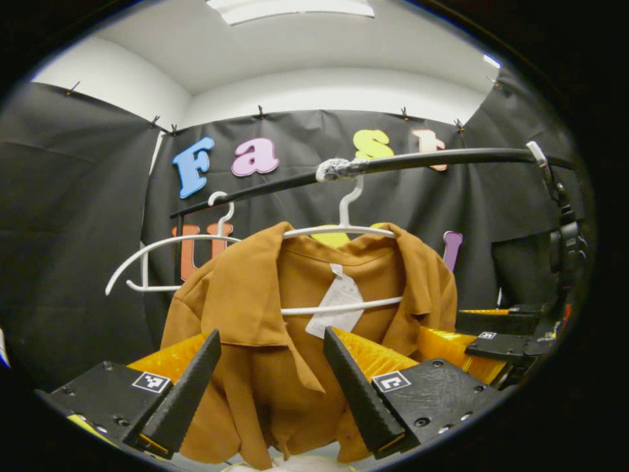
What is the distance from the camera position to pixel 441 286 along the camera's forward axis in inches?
8.67

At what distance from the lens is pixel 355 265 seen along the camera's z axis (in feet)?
0.737

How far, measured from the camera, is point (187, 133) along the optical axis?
860 mm

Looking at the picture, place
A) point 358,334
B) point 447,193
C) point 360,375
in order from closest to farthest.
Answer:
point 360,375 → point 358,334 → point 447,193

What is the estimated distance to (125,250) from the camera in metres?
0.622

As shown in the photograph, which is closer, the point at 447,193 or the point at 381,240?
the point at 381,240

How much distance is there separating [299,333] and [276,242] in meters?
0.111

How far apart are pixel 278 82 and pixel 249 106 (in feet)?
1.351

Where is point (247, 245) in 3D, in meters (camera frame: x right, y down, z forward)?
(-0.059, 0.010, 0.183)

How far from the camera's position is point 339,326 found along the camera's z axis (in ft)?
0.683

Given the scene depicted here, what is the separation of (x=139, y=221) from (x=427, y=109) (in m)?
1.936

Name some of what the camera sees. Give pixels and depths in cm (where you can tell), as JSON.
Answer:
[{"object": "white tag", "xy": [337, 293], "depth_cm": 21.4}, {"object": "white hanger", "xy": [346, 228]}, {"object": "dark rail", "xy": [433, 158], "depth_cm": 17.1}, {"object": "brown shirt", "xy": [282, 341], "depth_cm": 16.0}]

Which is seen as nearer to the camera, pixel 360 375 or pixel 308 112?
pixel 360 375

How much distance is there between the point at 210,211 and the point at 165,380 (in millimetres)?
869

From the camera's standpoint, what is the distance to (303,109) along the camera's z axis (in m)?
0.895

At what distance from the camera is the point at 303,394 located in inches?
6.57

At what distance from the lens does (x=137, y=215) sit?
2.274 ft

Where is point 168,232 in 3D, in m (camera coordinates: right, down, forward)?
(-0.643, -0.022, 0.783)
